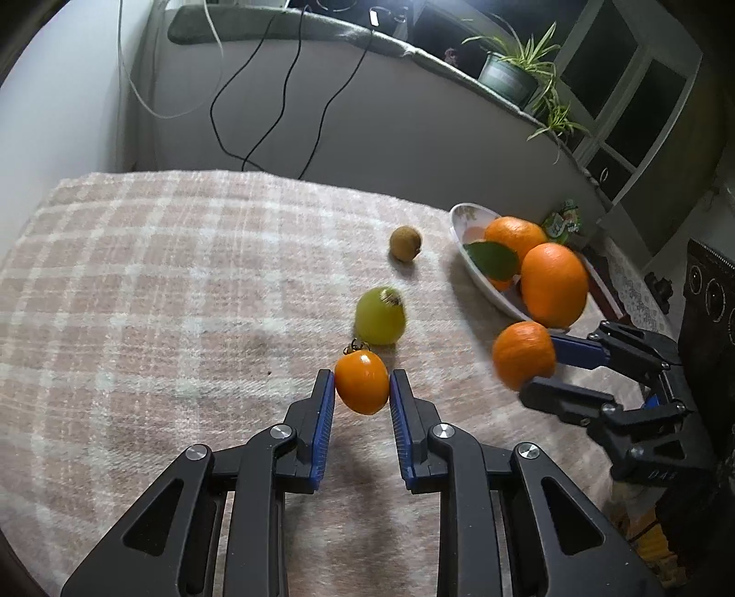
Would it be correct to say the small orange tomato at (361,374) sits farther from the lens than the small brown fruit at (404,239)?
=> no
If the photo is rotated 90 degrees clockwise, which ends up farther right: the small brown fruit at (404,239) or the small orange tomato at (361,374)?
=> the small brown fruit
